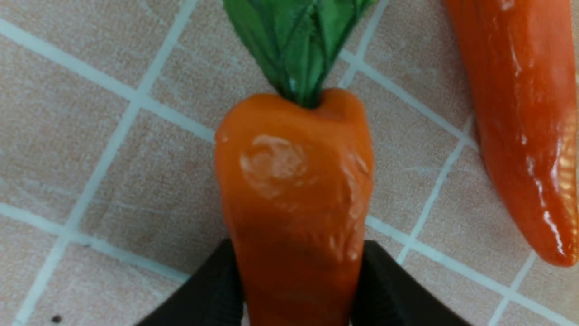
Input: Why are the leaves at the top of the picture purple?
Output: They're green, not purple.
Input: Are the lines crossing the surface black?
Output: No, the lines are pale, close to white.
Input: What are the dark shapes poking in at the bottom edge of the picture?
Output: They look like the dark fingers of the gripper.
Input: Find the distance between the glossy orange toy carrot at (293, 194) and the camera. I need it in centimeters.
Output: I'd estimate 8.7 centimetres.
